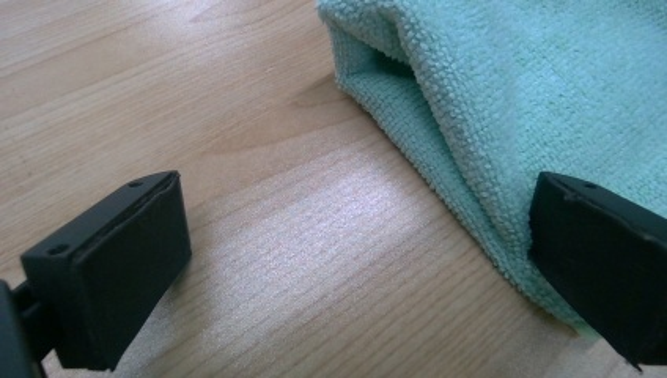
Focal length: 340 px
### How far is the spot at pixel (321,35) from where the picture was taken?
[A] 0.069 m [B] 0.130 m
B

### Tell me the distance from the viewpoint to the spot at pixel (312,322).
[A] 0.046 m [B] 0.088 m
B

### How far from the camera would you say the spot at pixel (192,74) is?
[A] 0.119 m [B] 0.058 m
A

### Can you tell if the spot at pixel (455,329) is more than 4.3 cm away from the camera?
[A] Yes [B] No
A

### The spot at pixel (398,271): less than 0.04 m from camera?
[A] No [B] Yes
A

